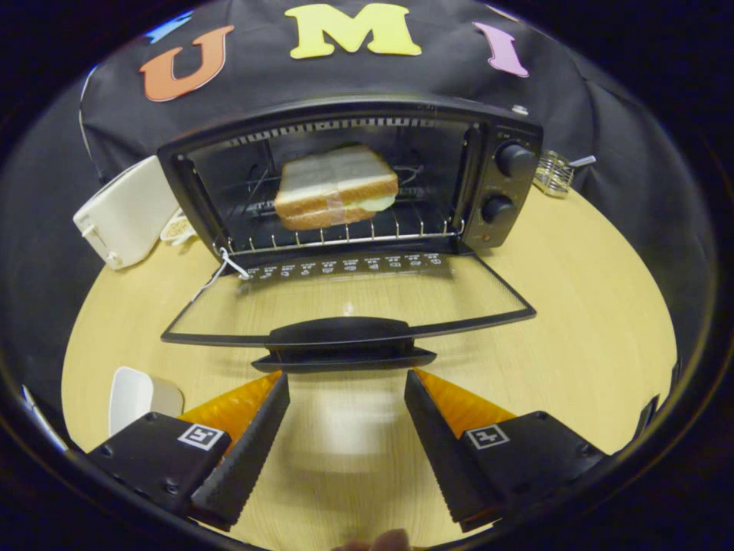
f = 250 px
Is it the toaster oven near column 351, row 180 or the spot at pixel column 155, row 173 that's farther from the camera?
A) the toaster oven near column 351, row 180
B) the spot at pixel column 155, row 173
Answer: B) the spot at pixel column 155, row 173
What's the distance to the spot at pixel column 557, row 333 from the camera position?
A) 16.9 inches
B) 8.6 inches
Answer: B) 8.6 inches
I wonder if the spot at pixel column 403, row 425 is further away from the camera than the spot at pixel column 219, row 154.
A) Yes
B) No
Answer: B) No
Is the spot at pixel column 329, row 187 at less than 3 inches from the camera?
A) Yes
B) No
Answer: B) No
